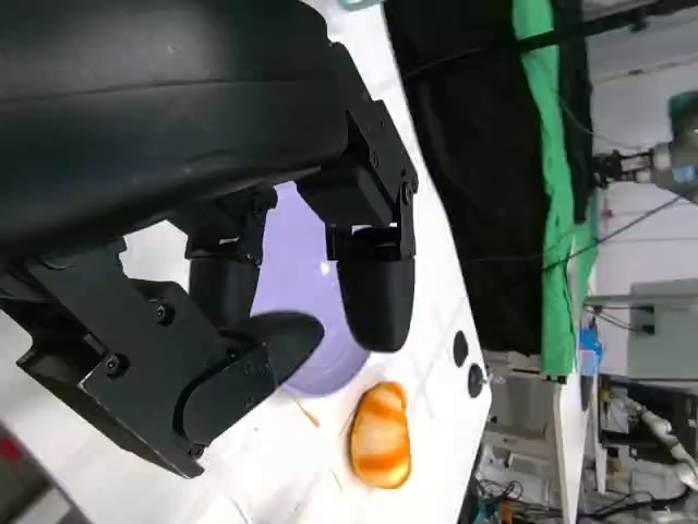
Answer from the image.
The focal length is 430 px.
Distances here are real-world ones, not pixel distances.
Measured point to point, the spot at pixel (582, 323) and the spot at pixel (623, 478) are 2.67 metres apart.
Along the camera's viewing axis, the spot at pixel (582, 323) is 1.40 metres out.
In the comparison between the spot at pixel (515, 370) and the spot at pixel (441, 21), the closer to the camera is the spot at pixel (441, 21).
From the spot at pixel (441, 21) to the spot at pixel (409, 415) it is 0.71 metres.
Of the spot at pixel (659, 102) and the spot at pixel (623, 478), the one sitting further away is the spot at pixel (623, 478).
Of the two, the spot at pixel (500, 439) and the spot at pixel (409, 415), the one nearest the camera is the spot at pixel (409, 415).
